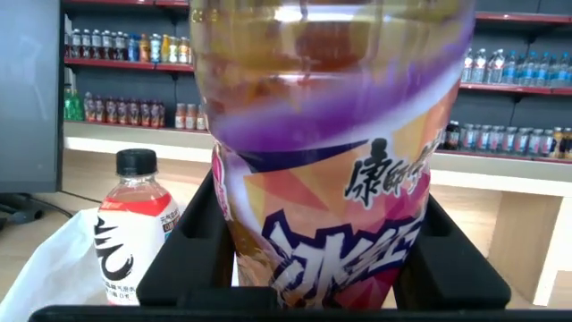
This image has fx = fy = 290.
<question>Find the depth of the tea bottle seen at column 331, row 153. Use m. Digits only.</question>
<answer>0.060</answer>
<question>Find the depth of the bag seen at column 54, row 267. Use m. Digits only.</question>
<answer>0.259</answer>
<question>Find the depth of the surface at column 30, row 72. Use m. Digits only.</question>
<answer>0.407</answer>
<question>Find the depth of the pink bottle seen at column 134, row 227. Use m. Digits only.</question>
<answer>0.216</answer>
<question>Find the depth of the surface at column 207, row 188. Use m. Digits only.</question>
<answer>0.097</answer>
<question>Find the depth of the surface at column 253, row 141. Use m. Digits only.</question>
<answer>0.062</answer>
